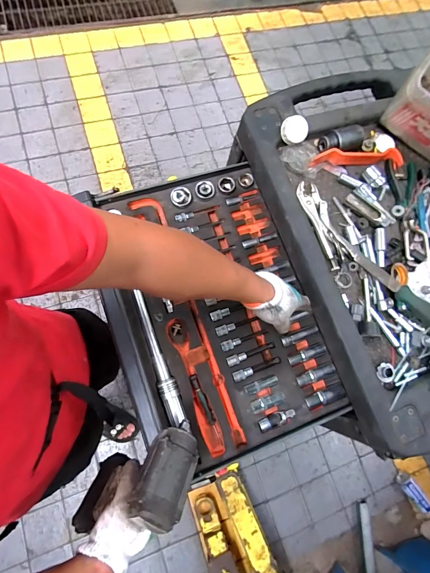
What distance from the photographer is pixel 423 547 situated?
4.583 feet

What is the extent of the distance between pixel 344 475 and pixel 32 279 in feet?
5.403

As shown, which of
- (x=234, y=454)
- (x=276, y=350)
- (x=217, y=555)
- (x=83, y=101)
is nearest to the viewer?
(x=234, y=454)

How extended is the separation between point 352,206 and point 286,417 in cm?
42.1

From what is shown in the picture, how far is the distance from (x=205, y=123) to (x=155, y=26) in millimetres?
668

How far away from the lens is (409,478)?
55.98 inches

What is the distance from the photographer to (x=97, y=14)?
196.3 cm

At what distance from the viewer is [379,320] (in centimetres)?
55.7

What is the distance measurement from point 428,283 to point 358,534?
1.401 metres

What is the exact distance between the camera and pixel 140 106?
1.702 meters

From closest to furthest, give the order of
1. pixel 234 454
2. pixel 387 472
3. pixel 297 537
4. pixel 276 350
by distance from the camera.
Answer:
pixel 234 454
pixel 276 350
pixel 297 537
pixel 387 472

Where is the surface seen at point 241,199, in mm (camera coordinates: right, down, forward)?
(57, -188, 672)

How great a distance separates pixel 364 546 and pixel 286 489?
0.433 m

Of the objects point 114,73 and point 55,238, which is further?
point 114,73

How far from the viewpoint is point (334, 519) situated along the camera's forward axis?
1.367m

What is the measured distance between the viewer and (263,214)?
0.669 m

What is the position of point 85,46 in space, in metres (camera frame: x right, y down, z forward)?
(-0.730, -1.361, 1.757)

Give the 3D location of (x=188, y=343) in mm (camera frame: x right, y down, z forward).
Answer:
(-52, 110, 598)

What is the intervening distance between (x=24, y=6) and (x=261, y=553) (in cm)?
310.3

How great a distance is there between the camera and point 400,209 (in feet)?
1.983

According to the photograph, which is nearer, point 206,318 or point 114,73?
point 206,318

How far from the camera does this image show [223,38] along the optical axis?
6.013ft

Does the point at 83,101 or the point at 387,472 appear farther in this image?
the point at 83,101
